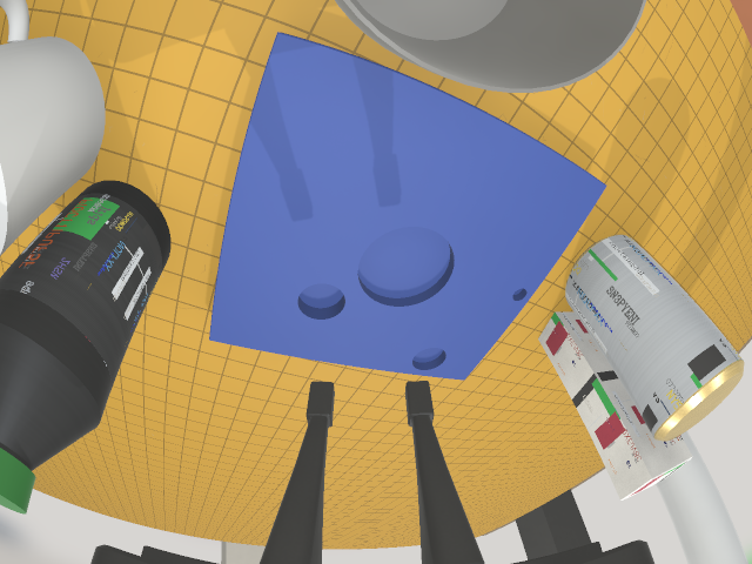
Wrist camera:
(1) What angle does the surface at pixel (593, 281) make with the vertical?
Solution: 0°
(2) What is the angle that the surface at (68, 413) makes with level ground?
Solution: 57°
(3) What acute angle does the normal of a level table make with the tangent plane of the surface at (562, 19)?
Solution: 7°
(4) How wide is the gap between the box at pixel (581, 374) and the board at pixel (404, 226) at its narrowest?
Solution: 2 in
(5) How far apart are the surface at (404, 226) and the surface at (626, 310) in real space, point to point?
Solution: 5 in
